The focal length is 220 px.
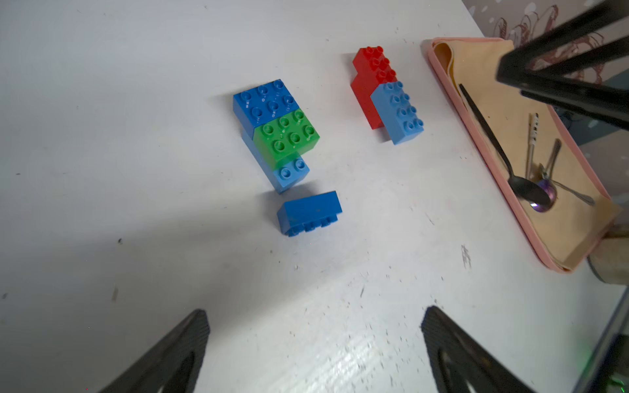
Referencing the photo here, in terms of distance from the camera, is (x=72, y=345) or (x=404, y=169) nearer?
(x=72, y=345)

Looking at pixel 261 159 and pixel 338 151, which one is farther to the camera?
pixel 338 151

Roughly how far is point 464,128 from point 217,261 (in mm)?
379

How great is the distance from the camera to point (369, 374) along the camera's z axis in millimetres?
185

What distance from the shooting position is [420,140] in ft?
0.979

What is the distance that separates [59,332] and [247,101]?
184mm

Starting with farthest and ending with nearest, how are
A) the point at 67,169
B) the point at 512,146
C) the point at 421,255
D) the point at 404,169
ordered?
the point at 512,146, the point at 404,169, the point at 421,255, the point at 67,169

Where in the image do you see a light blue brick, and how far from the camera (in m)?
(384,91), 0.244 m

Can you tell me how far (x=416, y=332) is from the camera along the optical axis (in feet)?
0.691

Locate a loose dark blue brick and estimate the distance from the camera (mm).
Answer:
[309, 212], 178 mm

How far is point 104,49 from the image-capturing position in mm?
193

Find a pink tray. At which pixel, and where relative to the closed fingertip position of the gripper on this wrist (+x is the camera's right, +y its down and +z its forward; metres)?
(438, 67), offset (0.200, -0.235, 0.255)

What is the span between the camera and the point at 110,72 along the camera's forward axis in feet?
0.621

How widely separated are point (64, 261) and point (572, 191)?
65.8 cm

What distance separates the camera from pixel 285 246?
0.638ft

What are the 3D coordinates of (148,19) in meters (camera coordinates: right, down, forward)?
(-0.162, -0.159, 0.217)

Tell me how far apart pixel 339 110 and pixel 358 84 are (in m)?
0.043

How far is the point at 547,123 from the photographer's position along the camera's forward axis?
0.421 metres

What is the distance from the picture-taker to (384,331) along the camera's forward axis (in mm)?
201

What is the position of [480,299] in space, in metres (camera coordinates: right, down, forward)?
(0.189, 0.114, 0.249)
